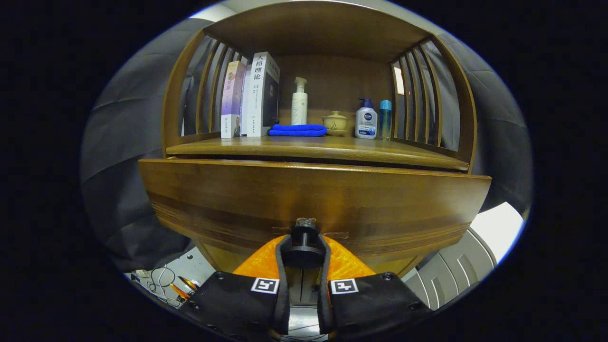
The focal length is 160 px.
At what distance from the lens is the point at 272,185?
139mm

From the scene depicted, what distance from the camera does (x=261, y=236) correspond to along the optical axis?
161 millimetres

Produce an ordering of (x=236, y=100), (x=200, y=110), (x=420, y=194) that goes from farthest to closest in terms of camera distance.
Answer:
1. (x=236, y=100)
2. (x=200, y=110)
3. (x=420, y=194)

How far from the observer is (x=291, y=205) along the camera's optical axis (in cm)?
14.5

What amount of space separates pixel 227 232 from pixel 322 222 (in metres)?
0.122

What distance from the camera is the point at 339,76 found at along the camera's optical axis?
0.421m

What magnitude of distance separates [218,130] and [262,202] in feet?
1.099

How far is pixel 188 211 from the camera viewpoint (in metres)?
0.165

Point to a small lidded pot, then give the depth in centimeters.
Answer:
(335, 122), 39.8 centimeters

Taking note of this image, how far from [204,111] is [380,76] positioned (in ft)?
1.888

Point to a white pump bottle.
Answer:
(299, 102)

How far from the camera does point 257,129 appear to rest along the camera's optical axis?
326 millimetres

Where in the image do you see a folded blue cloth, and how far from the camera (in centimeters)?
(297, 129), 35.3 centimeters

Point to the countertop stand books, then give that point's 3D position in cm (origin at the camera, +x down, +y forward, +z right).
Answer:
(252,99), at (-20.5, 29.8, -12.6)

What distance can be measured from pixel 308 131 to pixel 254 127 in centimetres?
12.6

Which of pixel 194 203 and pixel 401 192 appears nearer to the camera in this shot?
pixel 401 192

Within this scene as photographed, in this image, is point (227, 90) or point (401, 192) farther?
point (227, 90)

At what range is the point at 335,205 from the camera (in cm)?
14.1

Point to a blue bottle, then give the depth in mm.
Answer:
(385, 118), 386 mm

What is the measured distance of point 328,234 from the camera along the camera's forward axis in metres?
0.151

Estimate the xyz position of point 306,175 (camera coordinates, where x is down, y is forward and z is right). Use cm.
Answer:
(-0.2, 13.3, -0.1)

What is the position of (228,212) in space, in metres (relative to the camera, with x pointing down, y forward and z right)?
(0.045, 0.156, -0.090)
